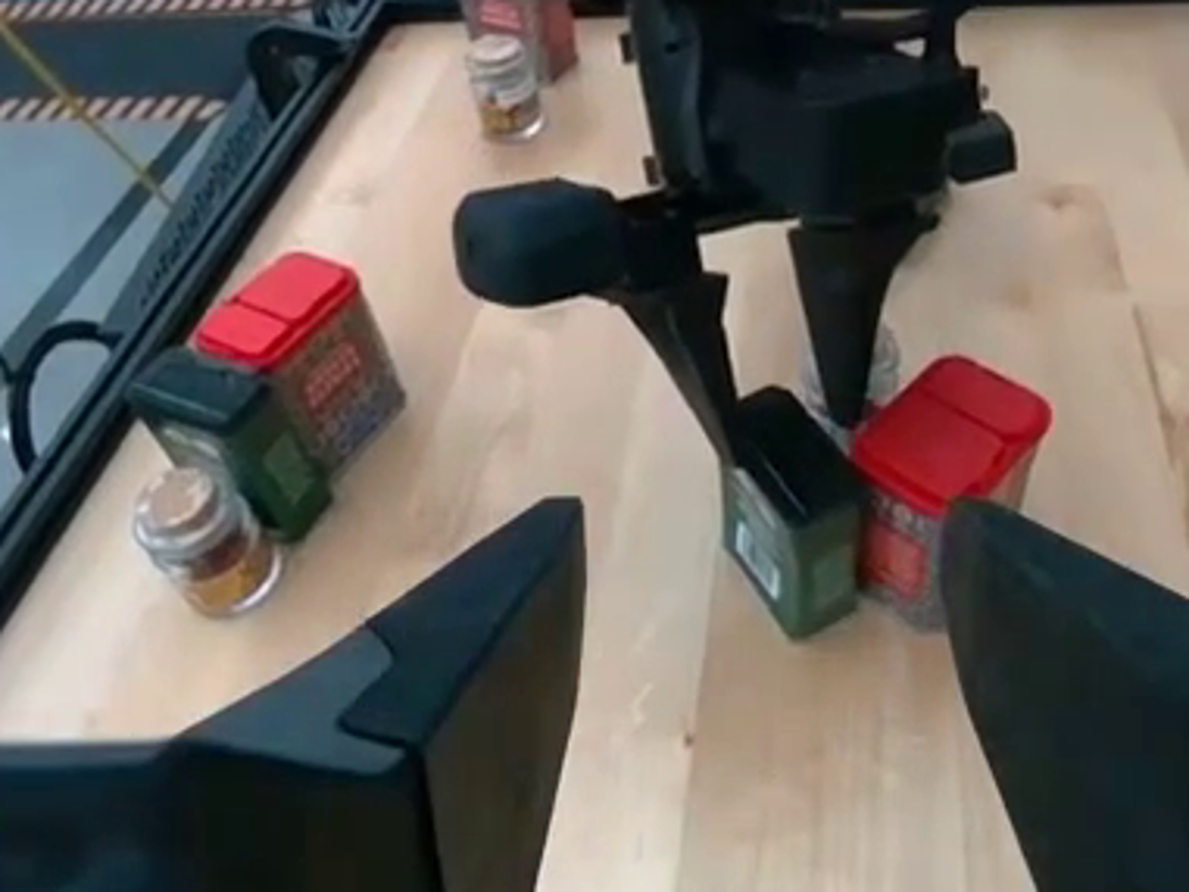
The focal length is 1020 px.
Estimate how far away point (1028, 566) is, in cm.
8.7
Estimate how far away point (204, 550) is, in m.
0.396
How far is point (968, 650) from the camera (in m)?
0.097
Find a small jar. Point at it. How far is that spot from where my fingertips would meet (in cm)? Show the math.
Where the fingertips would meet: at (757, 558), depth ≈ 11.0 cm
Small jar: at (201, 538), depth ≈ 39.2 cm
Forward = object depth − fingertip depth = 39.2 − 11.0 = 28.2 cm
Right of the fingertips ≈ -19.0 cm
Down from the fingertips ≈ 4.2 cm
Straight-line distance = √(forward² + right² + down²) = √(28.2² + (-19.0)² + 4.2²) = 34.3 cm
